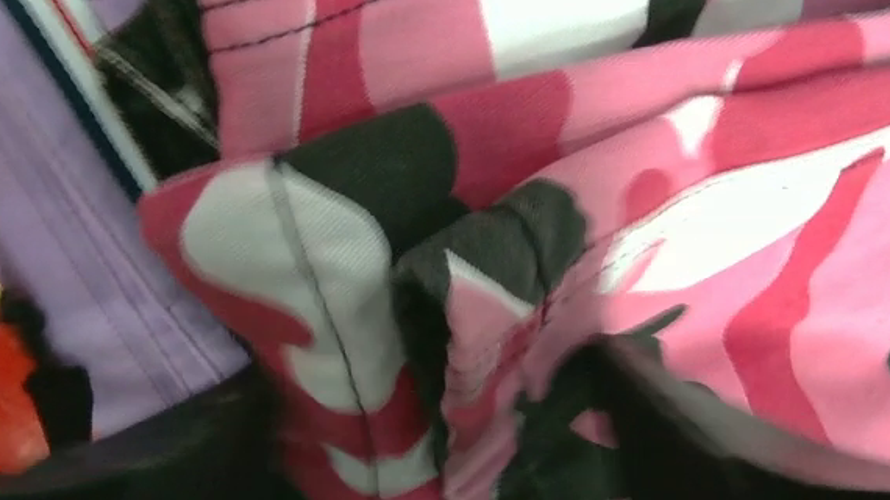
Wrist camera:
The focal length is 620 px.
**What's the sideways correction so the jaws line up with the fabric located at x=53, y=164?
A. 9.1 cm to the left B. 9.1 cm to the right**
A

